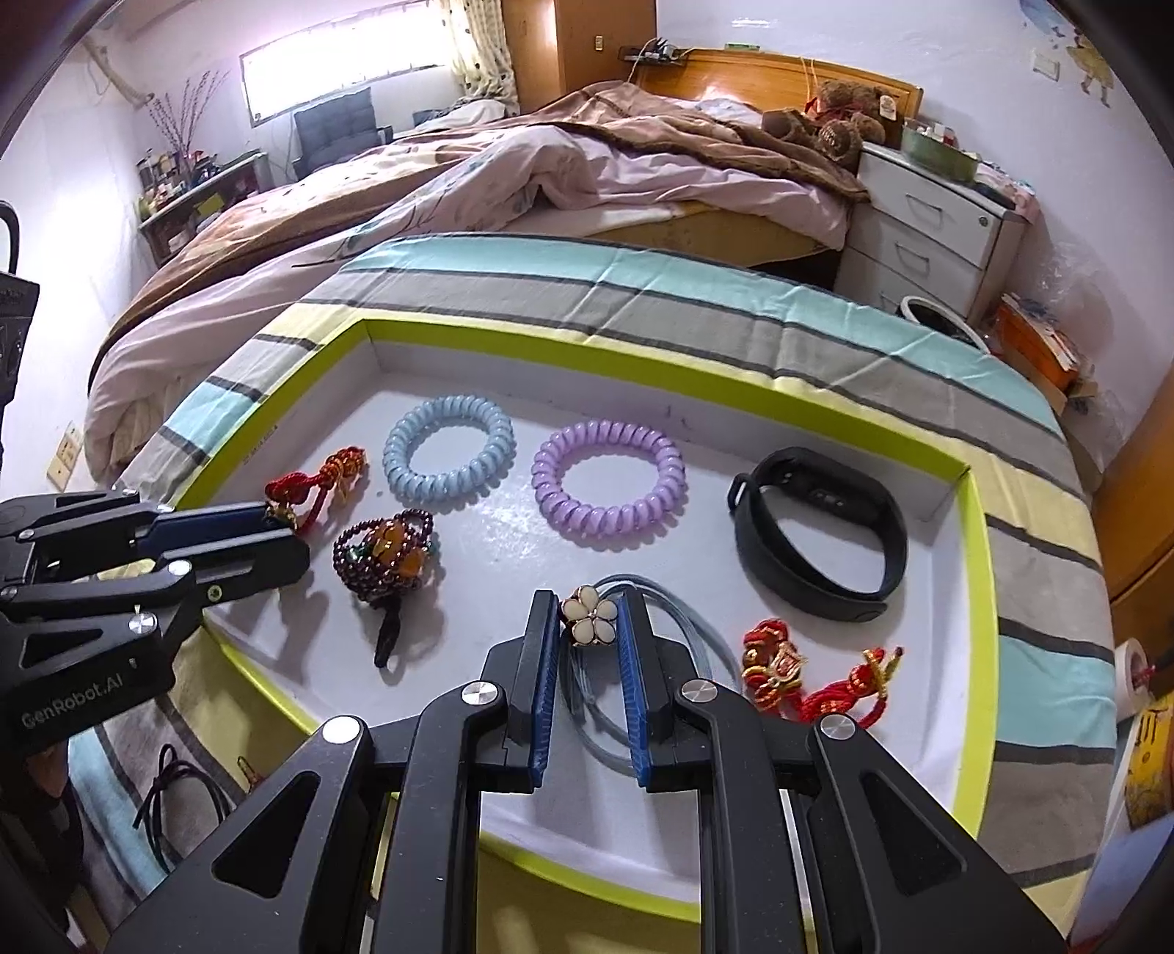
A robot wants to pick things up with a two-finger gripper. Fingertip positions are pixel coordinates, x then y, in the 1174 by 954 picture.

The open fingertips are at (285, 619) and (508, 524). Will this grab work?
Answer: No

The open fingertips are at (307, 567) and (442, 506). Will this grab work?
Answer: No

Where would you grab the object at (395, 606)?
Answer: [[328, 612], [473, 541]]

